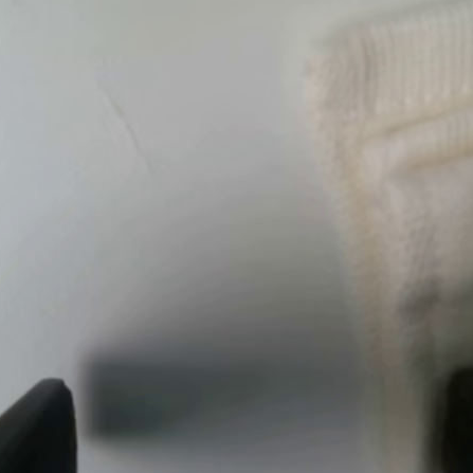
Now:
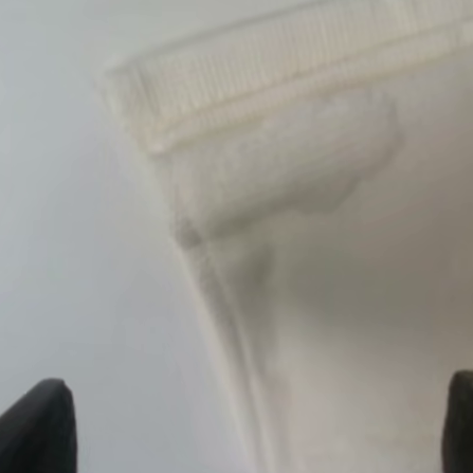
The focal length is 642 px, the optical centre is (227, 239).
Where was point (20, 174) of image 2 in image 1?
[10, 206]
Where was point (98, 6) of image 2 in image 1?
out of view
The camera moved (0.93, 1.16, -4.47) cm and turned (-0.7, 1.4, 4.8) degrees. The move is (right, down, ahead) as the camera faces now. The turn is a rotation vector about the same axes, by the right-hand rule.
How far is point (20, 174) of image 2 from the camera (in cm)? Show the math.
Same point in image 1: (10, 206)
Lens distortion: small
Without the rotation = (10, 206) rotated by (0.7, -1.4, -4.8) degrees = (-10, 217)
Disparity in y = 217 − 174 = 43 px
Pixels from centre = 217 − 239 = -22 px
Depth = (focal length × move down − pixels from centre × move ahead) / disparity = (642 × 1.16 − (-22) × (-4.47)) / 43 = (744.72 − 98.34) / 43 = 646.38 / 43 = 15.0 cm
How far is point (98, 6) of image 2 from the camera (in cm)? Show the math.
Same point in image 1: out of view, so can't triangulate
Depth by eye ≈ 14.1 cm
